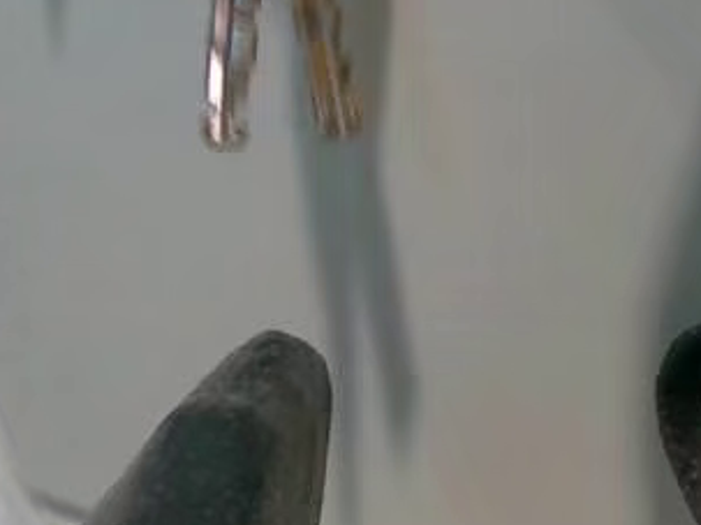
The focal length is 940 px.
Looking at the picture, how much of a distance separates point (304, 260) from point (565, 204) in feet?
0.14

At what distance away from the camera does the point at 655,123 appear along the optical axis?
0.283 feet

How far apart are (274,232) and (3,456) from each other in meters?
0.14

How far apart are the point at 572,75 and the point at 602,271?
2.0 cm

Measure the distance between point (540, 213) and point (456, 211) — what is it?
0.01m

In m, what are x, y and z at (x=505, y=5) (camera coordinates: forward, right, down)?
(0.093, 0.015, -0.025)

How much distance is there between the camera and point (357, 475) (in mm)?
134

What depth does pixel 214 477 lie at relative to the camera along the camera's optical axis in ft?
0.22

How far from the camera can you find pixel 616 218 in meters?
0.09

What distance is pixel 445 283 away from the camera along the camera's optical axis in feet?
0.36

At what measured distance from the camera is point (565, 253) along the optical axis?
0.10m

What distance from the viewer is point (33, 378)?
19.9 cm

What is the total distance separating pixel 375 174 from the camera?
11.1 cm

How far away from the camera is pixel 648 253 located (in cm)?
9.0

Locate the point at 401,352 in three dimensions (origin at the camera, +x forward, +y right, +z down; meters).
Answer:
(0.119, 0.007, 0.012)

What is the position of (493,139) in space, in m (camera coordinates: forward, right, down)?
(0.099, 0.015, -0.013)
